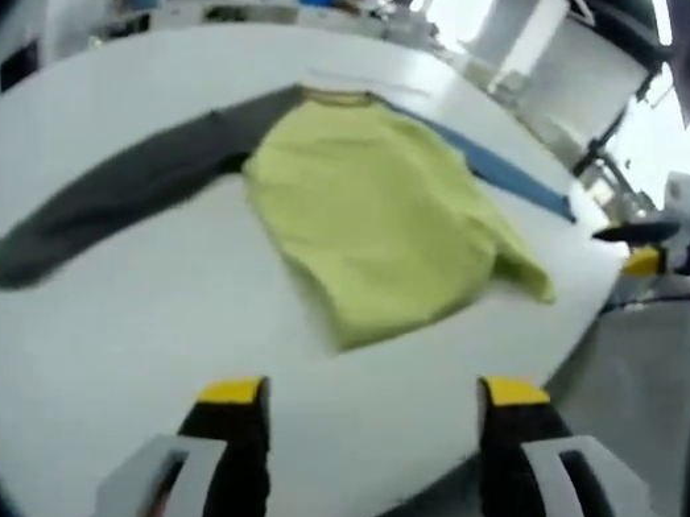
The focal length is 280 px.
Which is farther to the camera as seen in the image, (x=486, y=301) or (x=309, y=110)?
(x=309, y=110)

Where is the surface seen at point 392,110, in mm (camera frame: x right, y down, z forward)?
(73, -244, 411)

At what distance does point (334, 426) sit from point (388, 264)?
0.423 ft

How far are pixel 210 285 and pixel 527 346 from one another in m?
0.27

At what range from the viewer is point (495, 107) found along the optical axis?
29.51 inches

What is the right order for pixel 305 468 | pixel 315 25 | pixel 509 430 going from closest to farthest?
pixel 509 430 → pixel 305 468 → pixel 315 25

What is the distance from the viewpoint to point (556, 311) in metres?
0.25

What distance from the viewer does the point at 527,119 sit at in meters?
3.50

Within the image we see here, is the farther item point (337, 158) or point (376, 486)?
point (337, 158)

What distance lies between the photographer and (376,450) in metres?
0.14

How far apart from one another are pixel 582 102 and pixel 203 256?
16.581 feet

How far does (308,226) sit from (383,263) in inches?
2.62

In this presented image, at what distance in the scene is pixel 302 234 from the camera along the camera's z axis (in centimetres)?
21.6

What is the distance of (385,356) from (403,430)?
0.05 metres

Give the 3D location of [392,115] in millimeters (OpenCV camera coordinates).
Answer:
(68, -220, 386)

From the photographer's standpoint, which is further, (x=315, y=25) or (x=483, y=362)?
(x=315, y=25)

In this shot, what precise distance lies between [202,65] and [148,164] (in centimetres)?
32.4

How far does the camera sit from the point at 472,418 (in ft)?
0.53

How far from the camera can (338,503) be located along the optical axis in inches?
4.45

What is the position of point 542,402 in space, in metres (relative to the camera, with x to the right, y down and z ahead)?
(0.068, 0.051, 0.070)

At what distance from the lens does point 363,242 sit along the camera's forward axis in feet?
0.75

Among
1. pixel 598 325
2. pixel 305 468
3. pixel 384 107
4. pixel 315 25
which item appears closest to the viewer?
pixel 305 468

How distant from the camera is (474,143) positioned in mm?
449
